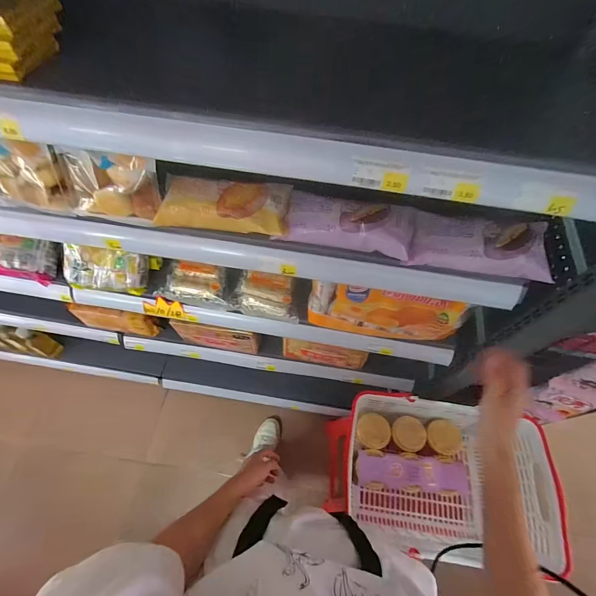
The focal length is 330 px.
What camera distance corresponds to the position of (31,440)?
140.5 centimetres

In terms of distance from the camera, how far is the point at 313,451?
1.25 m

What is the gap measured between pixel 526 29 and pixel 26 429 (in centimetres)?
206.5

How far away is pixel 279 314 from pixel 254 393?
0.66 meters

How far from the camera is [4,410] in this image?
1.37m

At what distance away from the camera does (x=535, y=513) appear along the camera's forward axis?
2.226 ft

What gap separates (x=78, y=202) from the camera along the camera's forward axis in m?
0.51

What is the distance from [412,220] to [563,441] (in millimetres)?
1502

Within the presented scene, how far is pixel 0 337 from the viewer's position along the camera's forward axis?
3.616ft

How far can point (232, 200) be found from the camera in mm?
493

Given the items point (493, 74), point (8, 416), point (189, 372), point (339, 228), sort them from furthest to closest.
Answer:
point (8, 416) > point (189, 372) > point (493, 74) > point (339, 228)

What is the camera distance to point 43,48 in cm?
39.1

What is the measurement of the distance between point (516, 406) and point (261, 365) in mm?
647

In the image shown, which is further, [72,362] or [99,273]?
[72,362]

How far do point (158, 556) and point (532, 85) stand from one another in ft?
2.98

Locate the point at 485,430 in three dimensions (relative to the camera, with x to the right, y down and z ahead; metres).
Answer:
(0.248, 0.175, 0.431)

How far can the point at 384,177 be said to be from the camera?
356mm

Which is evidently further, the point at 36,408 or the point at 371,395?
the point at 36,408

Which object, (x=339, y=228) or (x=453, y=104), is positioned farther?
(x=453, y=104)

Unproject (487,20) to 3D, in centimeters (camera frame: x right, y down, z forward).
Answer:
(35.3, -51.8, 60.7)

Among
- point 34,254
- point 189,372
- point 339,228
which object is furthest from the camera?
point 189,372

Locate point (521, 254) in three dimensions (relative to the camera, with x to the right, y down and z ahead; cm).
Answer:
(31.2, -6.0, 45.4)

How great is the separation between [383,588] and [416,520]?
518 mm
